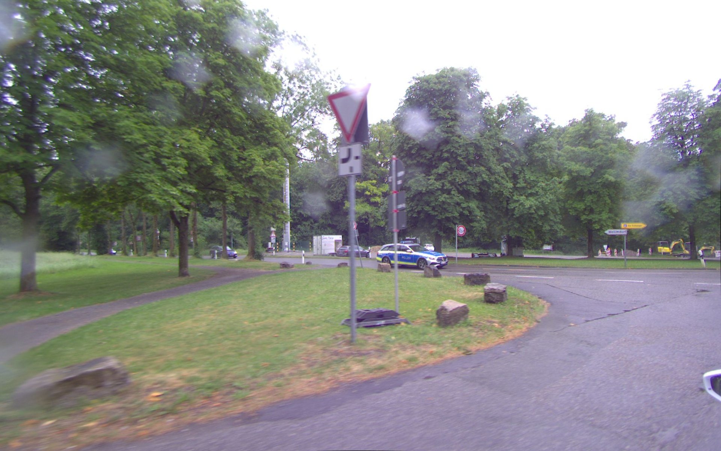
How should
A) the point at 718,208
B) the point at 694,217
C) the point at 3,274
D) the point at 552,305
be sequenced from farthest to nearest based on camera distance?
the point at 694,217 → the point at 718,208 → the point at 3,274 → the point at 552,305

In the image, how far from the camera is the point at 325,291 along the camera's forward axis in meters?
10.7

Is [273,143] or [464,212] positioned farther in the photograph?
[464,212]

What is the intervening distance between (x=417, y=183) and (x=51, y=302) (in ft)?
74.0

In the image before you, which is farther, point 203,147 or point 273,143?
point 273,143

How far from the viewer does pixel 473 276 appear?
12.9m

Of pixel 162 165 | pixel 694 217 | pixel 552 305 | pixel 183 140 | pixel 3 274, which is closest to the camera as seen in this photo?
pixel 552 305

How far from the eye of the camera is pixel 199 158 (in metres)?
16.1

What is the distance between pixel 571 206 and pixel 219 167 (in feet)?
93.5

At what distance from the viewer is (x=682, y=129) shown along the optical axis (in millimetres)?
29381

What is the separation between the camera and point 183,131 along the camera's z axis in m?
15.5

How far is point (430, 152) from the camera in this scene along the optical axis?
29173 mm

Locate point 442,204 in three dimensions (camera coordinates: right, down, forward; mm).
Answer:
(6184, -1792, 28804)

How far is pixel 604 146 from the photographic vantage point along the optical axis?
29758 millimetres

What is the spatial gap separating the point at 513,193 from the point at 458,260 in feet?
30.8

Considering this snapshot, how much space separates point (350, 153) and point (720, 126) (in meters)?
35.3

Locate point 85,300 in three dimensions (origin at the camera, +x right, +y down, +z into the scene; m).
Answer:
(-8.22, 2.05, 10.93)

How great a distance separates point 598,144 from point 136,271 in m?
34.3

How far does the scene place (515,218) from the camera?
31687 mm

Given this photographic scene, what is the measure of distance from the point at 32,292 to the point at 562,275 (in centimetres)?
1915

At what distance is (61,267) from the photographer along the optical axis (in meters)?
23.6

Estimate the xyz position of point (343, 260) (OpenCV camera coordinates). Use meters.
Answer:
(-1.28, 1.99, 23.58)

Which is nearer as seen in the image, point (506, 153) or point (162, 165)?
point (162, 165)
